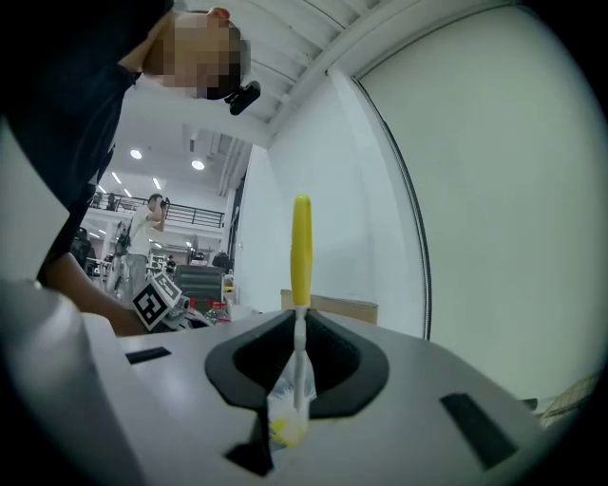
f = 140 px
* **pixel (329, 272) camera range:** 58 cm
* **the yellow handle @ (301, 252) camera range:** 11 cm
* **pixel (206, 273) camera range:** 124 cm
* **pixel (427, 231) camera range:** 44 cm
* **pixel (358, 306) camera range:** 41 cm
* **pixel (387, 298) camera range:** 35 cm
